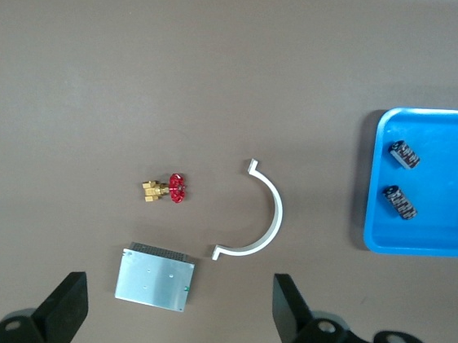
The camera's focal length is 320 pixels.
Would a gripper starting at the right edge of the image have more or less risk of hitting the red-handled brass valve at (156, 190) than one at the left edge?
Less

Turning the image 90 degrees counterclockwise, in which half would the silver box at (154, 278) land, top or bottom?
Bottom

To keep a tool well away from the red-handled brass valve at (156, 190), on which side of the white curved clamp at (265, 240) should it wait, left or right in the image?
Right

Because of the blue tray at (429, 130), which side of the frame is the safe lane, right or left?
Left

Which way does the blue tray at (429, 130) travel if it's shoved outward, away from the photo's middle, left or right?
Right

